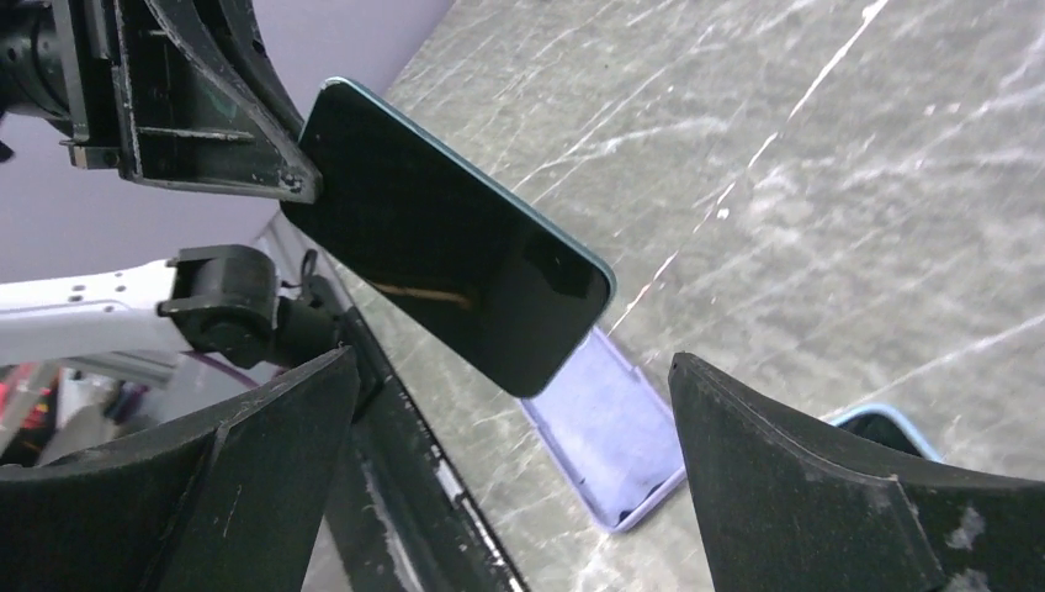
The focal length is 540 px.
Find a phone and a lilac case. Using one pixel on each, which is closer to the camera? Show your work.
Phone: at (444, 241), depth ≈ 21.6 cm
Lilac case: at (600, 413), depth ≈ 33.7 cm
Compare the depths: 21.6 < 33.7
Closer to the camera: phone
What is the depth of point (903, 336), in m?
0.262
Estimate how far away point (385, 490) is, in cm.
41.6
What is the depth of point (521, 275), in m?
0.209
